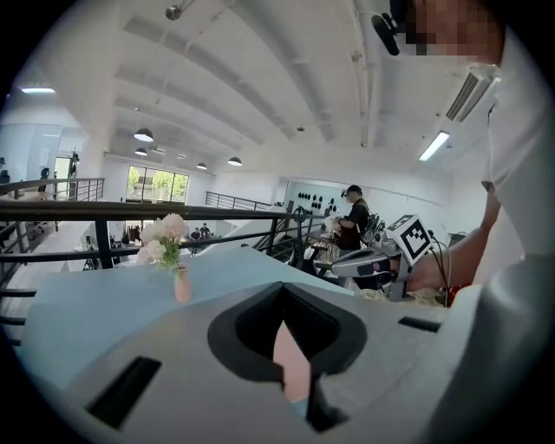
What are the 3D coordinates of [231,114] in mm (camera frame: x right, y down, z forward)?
(-1554, -3350, 3451)

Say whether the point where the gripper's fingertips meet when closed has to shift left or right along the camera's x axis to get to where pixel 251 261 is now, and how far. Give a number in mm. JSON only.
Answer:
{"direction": "left", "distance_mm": 183}

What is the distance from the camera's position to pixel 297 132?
13.514 ft

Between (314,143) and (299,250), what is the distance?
4.234 m

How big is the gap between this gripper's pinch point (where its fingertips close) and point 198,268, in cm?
64.1

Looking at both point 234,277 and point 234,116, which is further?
point 234,116

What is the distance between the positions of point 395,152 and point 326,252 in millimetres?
3843

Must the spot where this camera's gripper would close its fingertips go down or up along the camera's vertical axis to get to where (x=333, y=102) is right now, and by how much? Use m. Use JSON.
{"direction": "up", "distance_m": 2.743}

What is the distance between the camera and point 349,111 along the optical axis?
2.412 m

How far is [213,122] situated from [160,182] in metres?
3.883

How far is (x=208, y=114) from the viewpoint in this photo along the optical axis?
3110 mm

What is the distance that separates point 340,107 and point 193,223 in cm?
769.6

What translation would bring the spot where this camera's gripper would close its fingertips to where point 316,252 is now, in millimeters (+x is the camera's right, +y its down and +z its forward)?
(512, 435, 1657)

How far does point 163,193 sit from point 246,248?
689.4 cm

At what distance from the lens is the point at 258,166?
5.325 m

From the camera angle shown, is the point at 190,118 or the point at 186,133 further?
the point at 186,133

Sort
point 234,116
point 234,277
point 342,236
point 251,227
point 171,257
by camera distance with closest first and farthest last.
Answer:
point 171,257
point 234,277
point 342,236
point 251,227
point 234,116

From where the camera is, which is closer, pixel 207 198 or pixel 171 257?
pixel 171 257

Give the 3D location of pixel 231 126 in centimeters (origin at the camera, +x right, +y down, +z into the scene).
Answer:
(-168.7, -318.3, 382.4)

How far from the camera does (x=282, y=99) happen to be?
265.8 cm

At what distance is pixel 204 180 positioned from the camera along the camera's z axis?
615.3 centimetres

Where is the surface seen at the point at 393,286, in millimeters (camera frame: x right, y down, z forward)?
(209, 127, 180)

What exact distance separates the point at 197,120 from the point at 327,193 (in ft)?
18.715

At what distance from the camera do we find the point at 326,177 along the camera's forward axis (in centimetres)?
403.6

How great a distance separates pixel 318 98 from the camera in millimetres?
2328

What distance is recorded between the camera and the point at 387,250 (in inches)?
7.62

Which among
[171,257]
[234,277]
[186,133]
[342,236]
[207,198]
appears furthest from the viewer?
[207,198]
